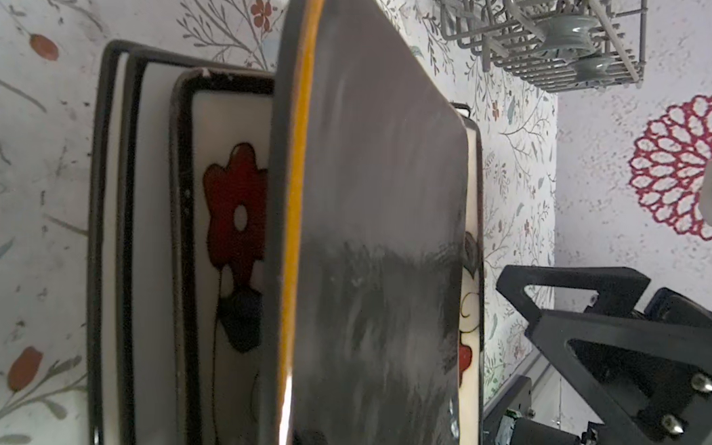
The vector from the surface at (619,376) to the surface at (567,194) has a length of 540 mm.
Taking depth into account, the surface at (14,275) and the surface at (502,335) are 458 mm apart.
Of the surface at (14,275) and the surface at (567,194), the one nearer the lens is the surface at (14,275).
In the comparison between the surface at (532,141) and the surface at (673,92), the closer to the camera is the surface at (532,141).
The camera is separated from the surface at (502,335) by 494 mm.
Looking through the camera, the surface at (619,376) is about 239 mm away.
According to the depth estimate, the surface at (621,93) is 688 mm from the camera.
